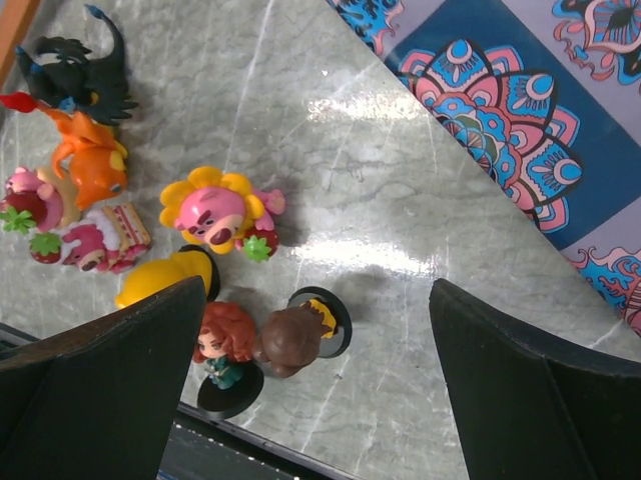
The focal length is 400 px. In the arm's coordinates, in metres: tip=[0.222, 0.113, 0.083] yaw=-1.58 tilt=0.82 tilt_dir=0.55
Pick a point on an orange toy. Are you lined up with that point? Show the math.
Orange toy: at (96, 165)
Spot straight below the gripper: (390, 246)
Offset right in the image: about -0.208 m
Offset up in the image: about 0.042 m
Image right, in the arm's axes = (cos(yaw), sin(yaw)) = (cos(-1.58), sin(-1.58)) = (-0.009, -1.000)
Image up, in the arm's axes = (-sin(yaw), cos(yaw)) = (1.000, -0.009)
Move = offset right * image right + offset up * image up = -0.208 * (-0.009, -1.000) + 0.042 * (1.000, -0.009) = (0.044, 0.208) m
Goal = tip + move = (0.222, 0.113) + (0.044, 0.208) = (0.266, 0.321) m
Distance to move = sqrt(0.044^2 + 0.208^2) = 0.213 m
Lined up (within 0.02 m)? 0.213 >= 0.02, so no
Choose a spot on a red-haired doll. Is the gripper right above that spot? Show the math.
Red-haired doll: at (227, 330)
Spot straight below the gripper: (390, 246)
Offset right in the image: about -0.095 m
Offset up in the image: about -0.060 m
Image right, in the arm's axes = (cos(yaw), sin(yaw)) = (cos(-1.58), sin(-1.58)) = (-0.009, -1.000)
Image up, in the arm's axes = (-sin(yaw), cos(yaw)) = (1.000, -0.009)
Move = offset right * image right + offset up * image up = -0.095 * (-0.009, -1.000) + (-0.060) * (1.000, -0.009) = (-0.059, 0.096) m
Goal = tip + move = (0.222, 0.113) + (-0.059, 0.096) = (0.163, 0.209) m
Distance to move = sqrt((-0.059)^2 + 0.096^2) = 0.113 m
Lined up (within 0.02 m)? 0.113 >= 0.02, so no
